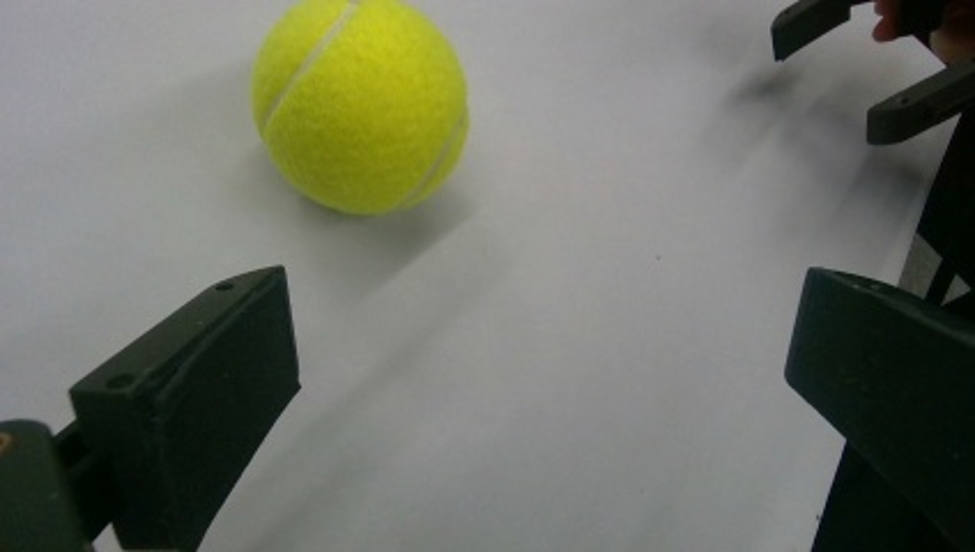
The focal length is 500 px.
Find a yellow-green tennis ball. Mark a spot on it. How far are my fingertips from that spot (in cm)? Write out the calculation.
Where the fingertips would meet: at (532, 285), depth ≈ 11.2 cm
Yellow-green tennis ball: at (359, 86), depth ≈ 12.9 cm
Ahead = object depth - fingertip depth = 12.9 - 11.2 = 1.7 cm
Right of the fingertips ≈ -4.3 cm
Down from the fingertips ≈ -5.1 cm
Total distance = √(ahead² + right² + down²) = √(1.7² + (-4.3)² + (-5.1)²) = 6.9 cm
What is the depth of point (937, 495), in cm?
6.8
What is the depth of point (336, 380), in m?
0.159
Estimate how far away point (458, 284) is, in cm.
18.5
